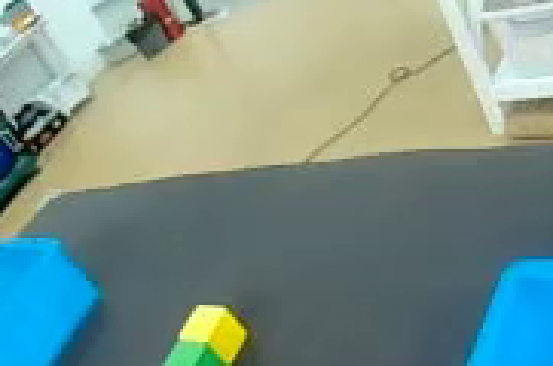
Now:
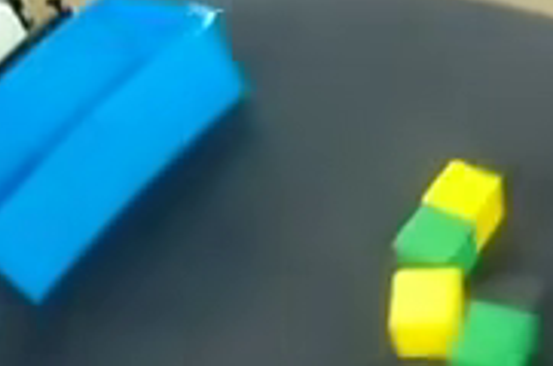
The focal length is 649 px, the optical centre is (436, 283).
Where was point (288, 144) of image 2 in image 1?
[130, 324]
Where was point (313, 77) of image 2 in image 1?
[147, 269]
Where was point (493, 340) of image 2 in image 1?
out of view
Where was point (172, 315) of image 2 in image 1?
out of view
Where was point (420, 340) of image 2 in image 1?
out of view
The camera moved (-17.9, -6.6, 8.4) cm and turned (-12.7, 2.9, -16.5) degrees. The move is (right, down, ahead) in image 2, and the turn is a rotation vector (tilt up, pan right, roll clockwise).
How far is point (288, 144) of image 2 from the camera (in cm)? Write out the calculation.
Match in image 1: (130, 324)
Lens distortion: too large to triangulate
Depth ≈ 41.1 cm
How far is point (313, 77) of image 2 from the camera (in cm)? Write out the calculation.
Match in image 1: (147, 269)
Lens distortion: too large to triangulate
Depth ≈ 44.8 cm
